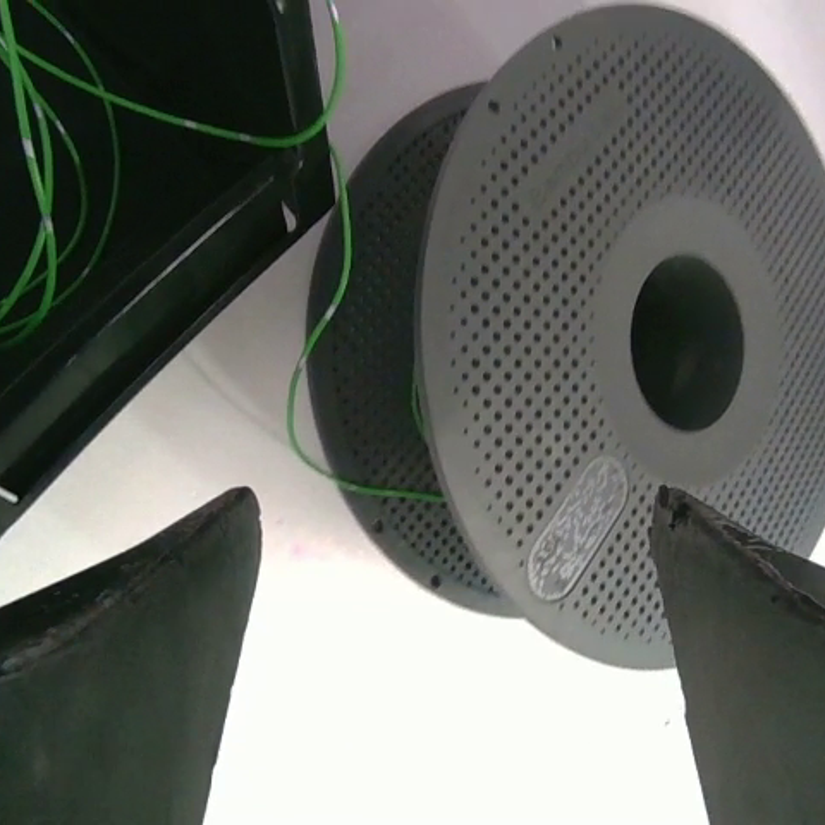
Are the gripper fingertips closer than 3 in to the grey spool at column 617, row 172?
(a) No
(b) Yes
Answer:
a
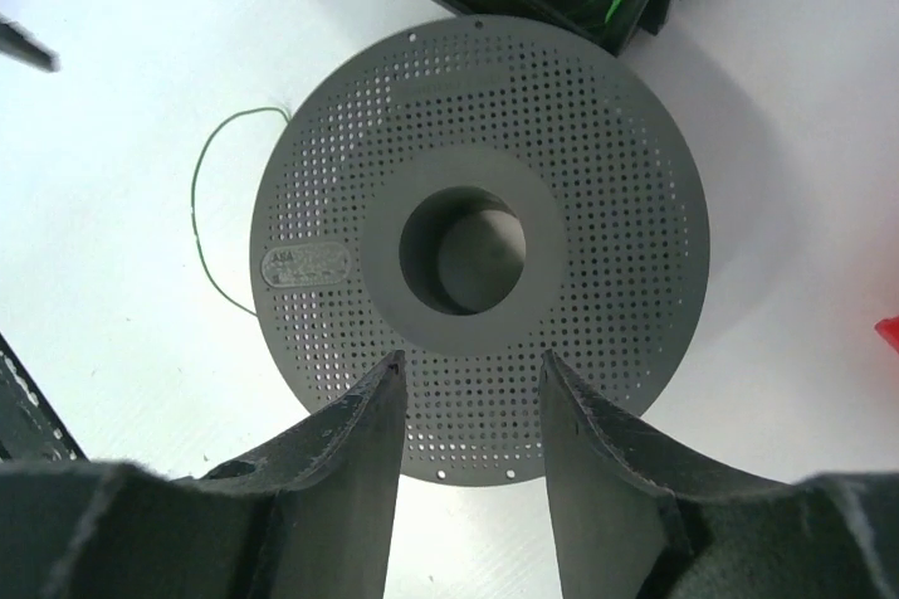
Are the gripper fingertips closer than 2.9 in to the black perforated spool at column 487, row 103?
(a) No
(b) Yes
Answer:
a
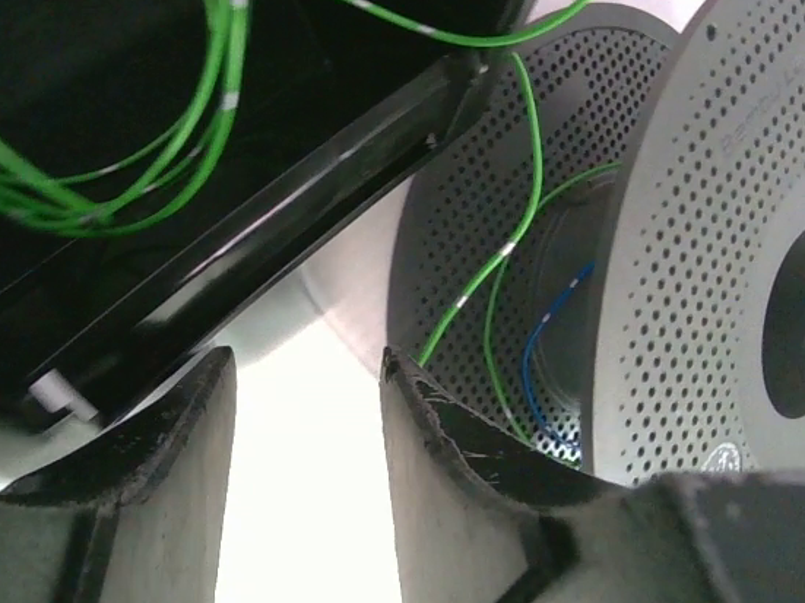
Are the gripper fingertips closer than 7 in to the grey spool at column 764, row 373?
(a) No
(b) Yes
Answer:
b
